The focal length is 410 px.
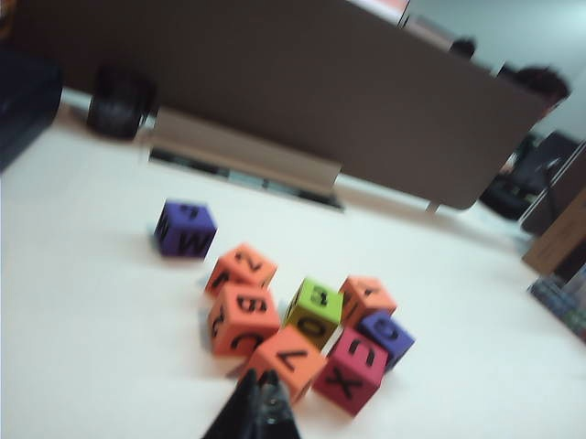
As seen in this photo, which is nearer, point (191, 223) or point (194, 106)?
point (191, 223)

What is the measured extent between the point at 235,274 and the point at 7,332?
0.644 ft

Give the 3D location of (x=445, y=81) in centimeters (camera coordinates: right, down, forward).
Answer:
(28.8, -27.7, 83.3)

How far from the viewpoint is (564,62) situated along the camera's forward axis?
9.826 feet

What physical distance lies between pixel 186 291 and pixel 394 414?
0.25m

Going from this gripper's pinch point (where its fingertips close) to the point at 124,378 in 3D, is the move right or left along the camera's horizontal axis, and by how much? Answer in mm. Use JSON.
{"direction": "left", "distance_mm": 133}

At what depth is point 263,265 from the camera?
1.501 feet

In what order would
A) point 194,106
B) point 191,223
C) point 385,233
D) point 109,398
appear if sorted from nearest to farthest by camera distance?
1. point 109,398
2. point 191,223
3. point 194,106
4. point 385,233

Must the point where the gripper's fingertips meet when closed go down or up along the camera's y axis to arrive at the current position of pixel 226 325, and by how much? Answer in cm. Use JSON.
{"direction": "down", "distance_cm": 5.6}

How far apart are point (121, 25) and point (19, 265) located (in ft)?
1.41

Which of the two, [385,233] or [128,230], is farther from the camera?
[385,233]

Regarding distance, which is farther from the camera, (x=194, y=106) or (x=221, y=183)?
(x=194, y=106)

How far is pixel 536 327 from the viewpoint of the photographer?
745 millimetres

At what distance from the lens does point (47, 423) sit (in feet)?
0.93

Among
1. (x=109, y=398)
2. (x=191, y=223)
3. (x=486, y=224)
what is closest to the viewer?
(x=109, y=398)

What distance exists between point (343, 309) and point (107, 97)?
0.47 metres

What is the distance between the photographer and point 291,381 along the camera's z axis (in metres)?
0.34

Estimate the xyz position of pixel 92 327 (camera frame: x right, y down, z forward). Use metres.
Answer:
(-0.180, 0.093, 0.363)

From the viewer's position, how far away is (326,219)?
0.74 meters

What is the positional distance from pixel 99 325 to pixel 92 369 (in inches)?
1.80

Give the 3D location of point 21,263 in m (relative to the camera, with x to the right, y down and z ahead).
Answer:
(-0.258, 0.040, 0.385)

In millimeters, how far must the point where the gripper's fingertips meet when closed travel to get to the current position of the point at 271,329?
304

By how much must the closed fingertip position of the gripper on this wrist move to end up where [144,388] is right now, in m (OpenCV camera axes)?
(-0.117, 0.097, 0.242)

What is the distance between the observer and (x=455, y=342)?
0.59 meters

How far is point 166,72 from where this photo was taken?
2.293 ft

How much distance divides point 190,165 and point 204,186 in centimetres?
6.1

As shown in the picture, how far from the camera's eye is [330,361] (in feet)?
1.29
